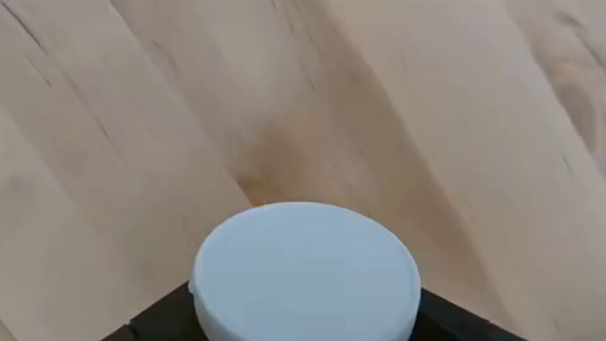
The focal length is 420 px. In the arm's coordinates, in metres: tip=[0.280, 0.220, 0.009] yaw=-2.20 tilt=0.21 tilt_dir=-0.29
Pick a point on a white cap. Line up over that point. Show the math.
White cap: pixel (305, 283)
Where the gripper would land: (300, 283)
Offset right in the image ≈ 0.001 m
Offset up in the image ≈ 0.009 m
Image right, in the arm's axes = (cos(yaw), sin(yaw)) = (cos(-2.20), sin(-2.20)) = (-0.589, -0.808)
Image up, in the arm's axes = (-sin(yaw), cos(yaw)) = (0.808, -0.589)
Move = offset right * image right + offset up * image up = 0.001 * (-0.589, -0.808) + 0.009 * (0.808, -0.589) = (0.007, -0.006) m
Target = tip + move = (0.280, 0.220) + (0.007, -0.006) = (0.287, 0.214) m
Length of the move = sqrt(0.007^2 + (-0.006)^2) = 0.009 m
Lined up before moving (within 0.02 m)? 0.009 < 0.02, so yes
